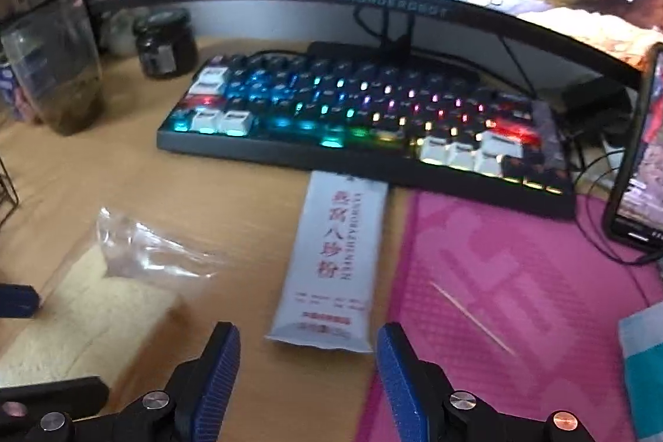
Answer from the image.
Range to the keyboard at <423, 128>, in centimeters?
23.1 cm.
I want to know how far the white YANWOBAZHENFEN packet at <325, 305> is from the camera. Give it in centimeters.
Its depth is about 17.4 cm.
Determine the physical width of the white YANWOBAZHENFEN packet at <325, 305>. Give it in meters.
It's about 0.046 m across.
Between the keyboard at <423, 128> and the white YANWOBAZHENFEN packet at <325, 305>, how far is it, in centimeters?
Best guess: 14.0 cm.
